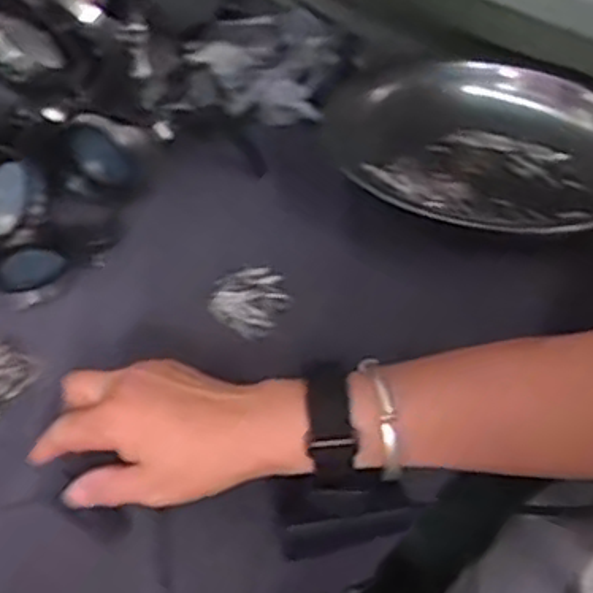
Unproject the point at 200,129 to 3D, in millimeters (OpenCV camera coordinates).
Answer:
(-79, -138, 748)

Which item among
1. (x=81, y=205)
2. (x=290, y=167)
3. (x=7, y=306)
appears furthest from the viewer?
(x=290, y=167)

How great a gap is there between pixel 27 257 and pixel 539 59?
472mm

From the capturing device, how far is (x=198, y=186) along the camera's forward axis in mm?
720

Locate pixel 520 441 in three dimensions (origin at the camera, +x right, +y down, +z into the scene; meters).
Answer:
(0.113, 0.073, 0.466)

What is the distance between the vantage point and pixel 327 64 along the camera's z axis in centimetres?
78.9

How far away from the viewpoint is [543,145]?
799mm

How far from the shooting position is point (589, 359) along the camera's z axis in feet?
1.474

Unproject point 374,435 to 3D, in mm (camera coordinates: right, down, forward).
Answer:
(39, 70, 463)

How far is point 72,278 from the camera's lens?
0.648 m

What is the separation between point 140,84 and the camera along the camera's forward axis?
0.757 metres

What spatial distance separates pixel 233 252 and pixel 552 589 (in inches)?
14.63

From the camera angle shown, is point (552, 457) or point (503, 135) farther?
point (503, 135)

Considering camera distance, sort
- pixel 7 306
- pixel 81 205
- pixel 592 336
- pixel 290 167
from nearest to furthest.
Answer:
pixel 592 336 < pixel 7 306 < pixel 81 205 < pixel 290 167

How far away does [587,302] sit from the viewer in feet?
2.327

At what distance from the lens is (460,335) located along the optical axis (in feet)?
2.370

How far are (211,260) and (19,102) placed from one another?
0.634 ft

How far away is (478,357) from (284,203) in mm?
304

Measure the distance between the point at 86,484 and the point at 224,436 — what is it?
85mm

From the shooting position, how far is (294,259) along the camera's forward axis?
681 millimetres

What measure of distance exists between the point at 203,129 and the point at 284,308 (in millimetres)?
190

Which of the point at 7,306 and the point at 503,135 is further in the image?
the point at 503,135

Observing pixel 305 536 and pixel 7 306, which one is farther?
pixel 7 306
